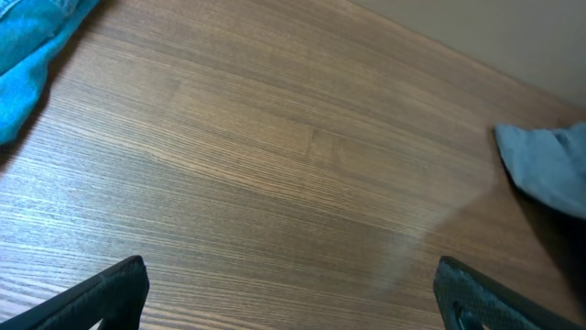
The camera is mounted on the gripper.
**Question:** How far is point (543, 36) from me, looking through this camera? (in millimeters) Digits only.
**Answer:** 507

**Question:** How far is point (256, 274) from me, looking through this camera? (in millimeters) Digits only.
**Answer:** 276

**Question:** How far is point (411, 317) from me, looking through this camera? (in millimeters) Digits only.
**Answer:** 310

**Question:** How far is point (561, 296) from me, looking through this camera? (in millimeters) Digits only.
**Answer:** 394

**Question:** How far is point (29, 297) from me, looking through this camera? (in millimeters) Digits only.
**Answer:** 217

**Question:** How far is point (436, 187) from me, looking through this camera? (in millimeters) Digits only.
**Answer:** 397

